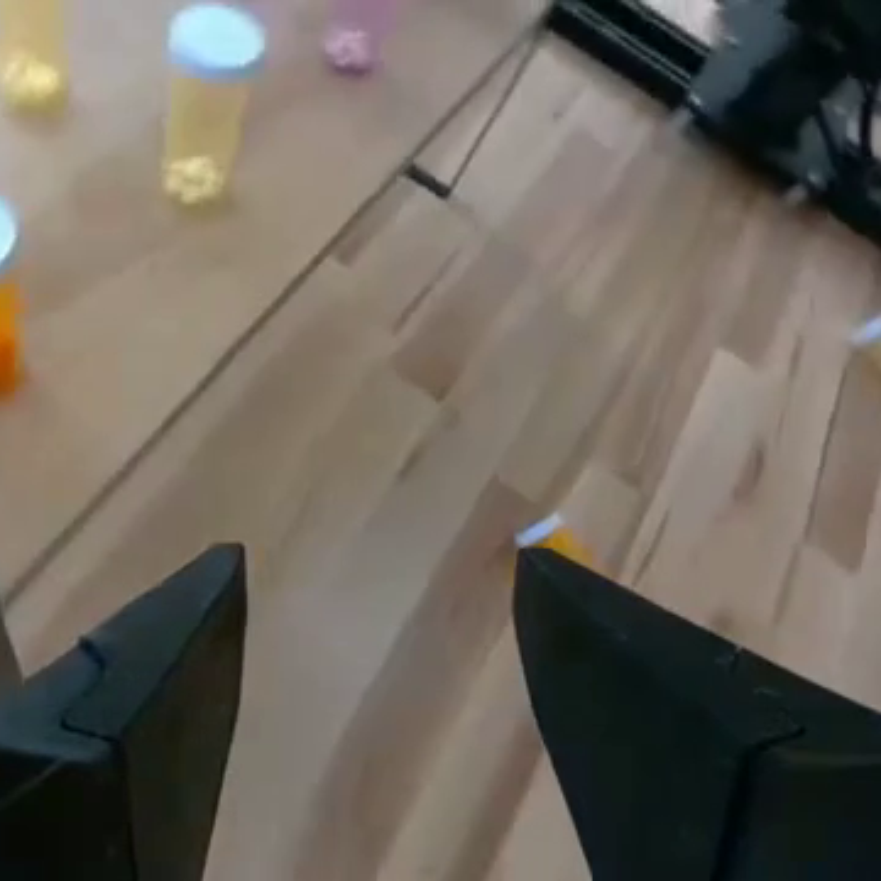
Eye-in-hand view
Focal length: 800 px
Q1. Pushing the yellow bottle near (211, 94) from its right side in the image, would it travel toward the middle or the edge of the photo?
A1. the edge

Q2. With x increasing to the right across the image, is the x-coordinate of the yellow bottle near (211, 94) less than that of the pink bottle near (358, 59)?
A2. yes

